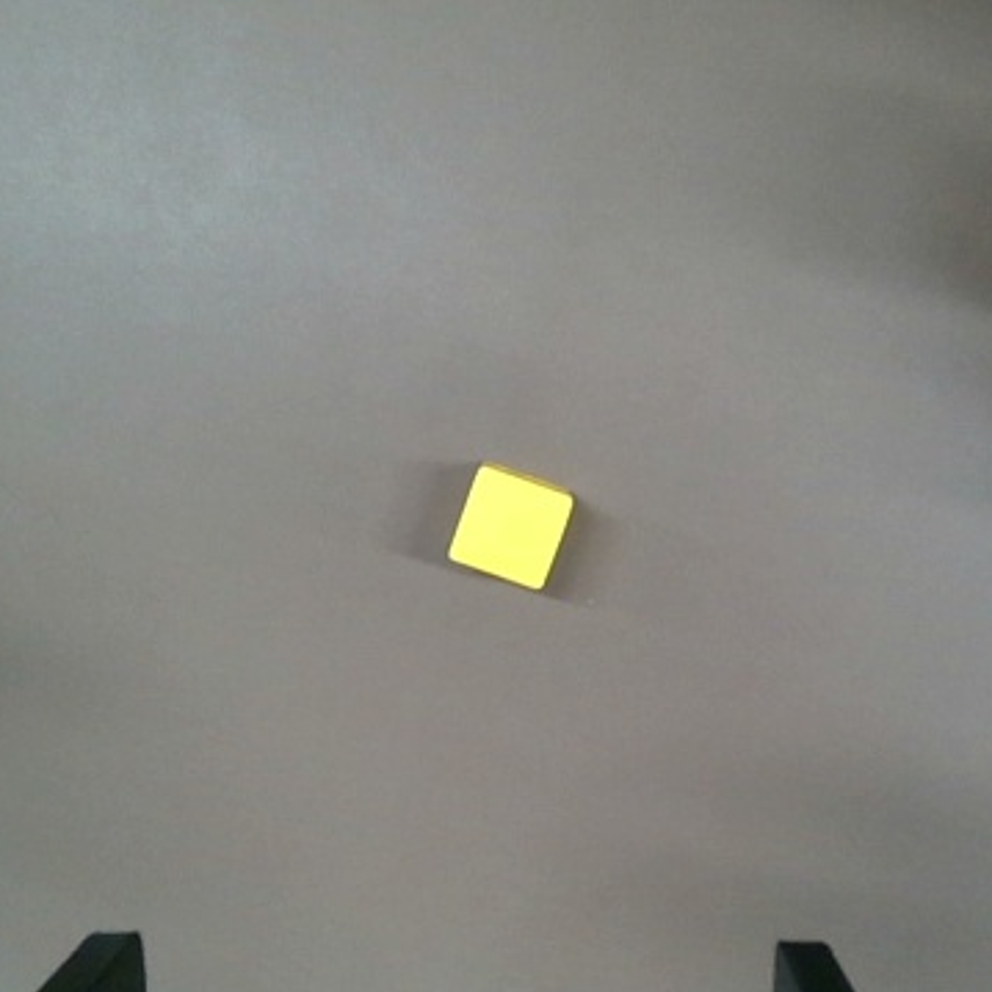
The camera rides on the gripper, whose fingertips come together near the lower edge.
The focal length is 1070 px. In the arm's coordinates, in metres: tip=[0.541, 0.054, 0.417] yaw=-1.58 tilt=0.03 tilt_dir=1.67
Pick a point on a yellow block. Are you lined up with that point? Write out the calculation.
Yellow block: pixel (512, 520)
Where the gripper would land: (533, 598)
Gap right in the image: about -0.008 m
Gap up in the image: about 0.044 m
Image right, in the arm's axes = (cos(yaw), sin(yaw)) = (cos(-1.58), sin(-1.58)) = (-0.009, -1.000)
Image up, in the arm's axes = (-sin(yaw), cos(yaw)) = (1.000, -0.009)
Move = gap right * image right + gap up * image up = -0.008 * (-0.009, -1.000) + 0.044 * (1.000, -0.009) = (0.044, 0.008) m
Goal = tip + move = (0.541, 0.054) + (0.044, 0.008) = (0.585, 0.062) m
Length of the move = sqrt(0.044^2 + 0.008^2) = 0.045 m
Lined up (within 0.02 m)? 0.045 >= 0.02, so no
